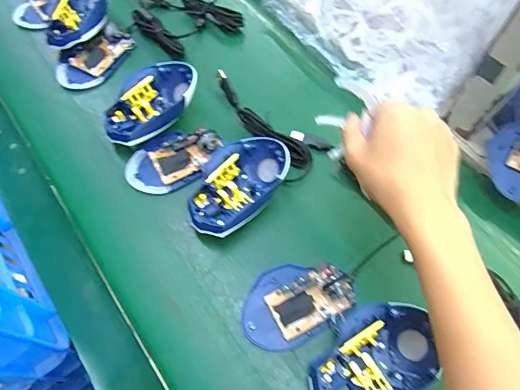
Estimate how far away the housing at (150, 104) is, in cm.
46.9
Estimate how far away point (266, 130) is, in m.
0.462
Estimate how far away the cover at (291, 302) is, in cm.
37.5
